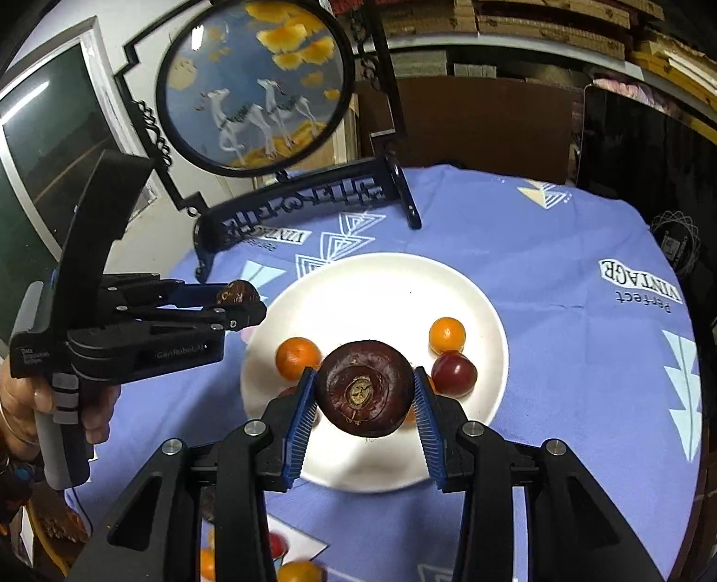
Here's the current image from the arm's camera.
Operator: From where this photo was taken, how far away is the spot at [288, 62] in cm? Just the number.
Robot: 29.0
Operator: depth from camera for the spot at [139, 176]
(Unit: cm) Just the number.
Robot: 9.0
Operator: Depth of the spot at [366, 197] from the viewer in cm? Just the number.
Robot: 46.4
